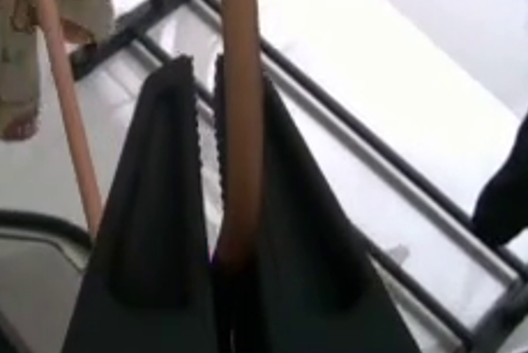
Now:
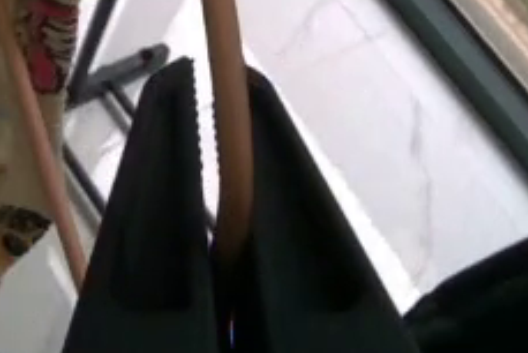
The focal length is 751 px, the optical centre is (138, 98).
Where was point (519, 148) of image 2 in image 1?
out of view
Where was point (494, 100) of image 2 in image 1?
out of view
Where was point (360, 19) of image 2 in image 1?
out of view
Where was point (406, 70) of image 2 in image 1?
out of view
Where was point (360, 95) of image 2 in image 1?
out of view
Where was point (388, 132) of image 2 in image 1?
out of view
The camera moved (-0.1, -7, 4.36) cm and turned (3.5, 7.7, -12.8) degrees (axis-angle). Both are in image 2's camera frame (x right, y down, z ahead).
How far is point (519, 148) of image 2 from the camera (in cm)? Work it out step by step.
Match in image 1: out of view, so can't triangulate
Depth by eye ≈ 117.1 cm
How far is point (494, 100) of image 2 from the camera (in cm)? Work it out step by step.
Match in image 1: out of view, so can't triangulate
Depth by eye ≈ 119.2 cm
